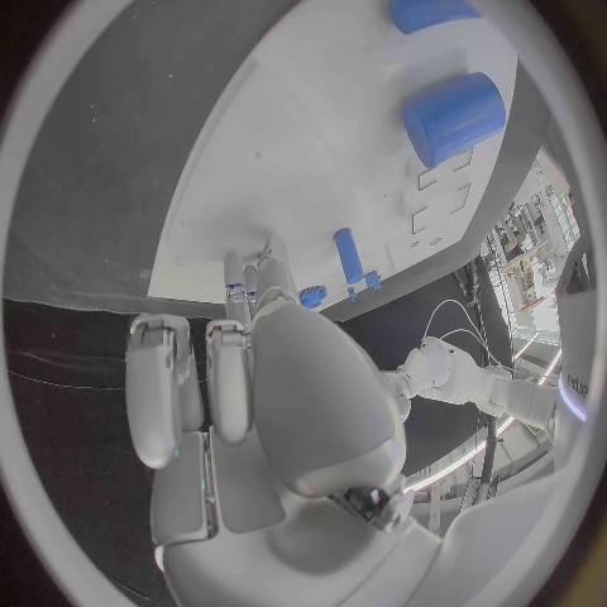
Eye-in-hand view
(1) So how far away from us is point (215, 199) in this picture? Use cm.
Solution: 8.7 cm
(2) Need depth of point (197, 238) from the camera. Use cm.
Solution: 10.7 cm
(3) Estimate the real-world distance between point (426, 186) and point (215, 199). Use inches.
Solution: 6.2 in
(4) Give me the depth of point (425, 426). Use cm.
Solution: 67.9 cm
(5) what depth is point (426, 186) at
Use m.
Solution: 0.104 m
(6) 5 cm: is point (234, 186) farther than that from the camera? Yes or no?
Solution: yes
